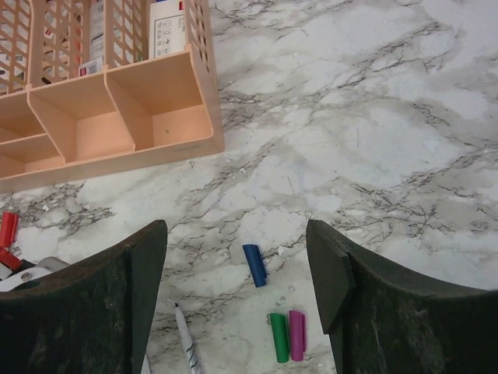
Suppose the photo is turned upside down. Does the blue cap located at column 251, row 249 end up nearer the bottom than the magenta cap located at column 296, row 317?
Yes
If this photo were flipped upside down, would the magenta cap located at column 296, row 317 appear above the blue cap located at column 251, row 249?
Yes
